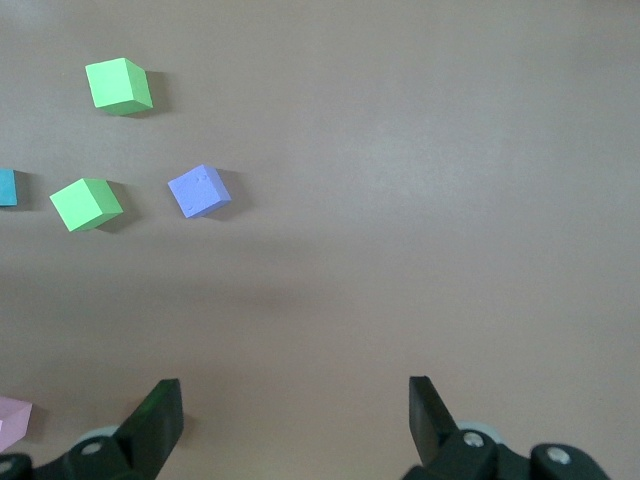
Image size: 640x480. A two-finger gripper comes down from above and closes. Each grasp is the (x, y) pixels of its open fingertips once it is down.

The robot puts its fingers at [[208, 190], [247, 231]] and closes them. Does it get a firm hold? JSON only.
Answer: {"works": false, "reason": "finger_hits_object"}

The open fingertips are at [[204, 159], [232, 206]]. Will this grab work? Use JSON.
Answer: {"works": true}

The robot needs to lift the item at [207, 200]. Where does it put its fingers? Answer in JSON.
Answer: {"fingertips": [[183, 168], [216, 217]]}

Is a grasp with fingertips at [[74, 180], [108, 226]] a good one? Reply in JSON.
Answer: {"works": true}

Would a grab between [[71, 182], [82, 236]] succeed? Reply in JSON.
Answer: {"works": true}

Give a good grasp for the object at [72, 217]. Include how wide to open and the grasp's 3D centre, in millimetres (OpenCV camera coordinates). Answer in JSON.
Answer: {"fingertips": [[83, 231], [91, 175]], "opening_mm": 90, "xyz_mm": [-372, -60, 606]}

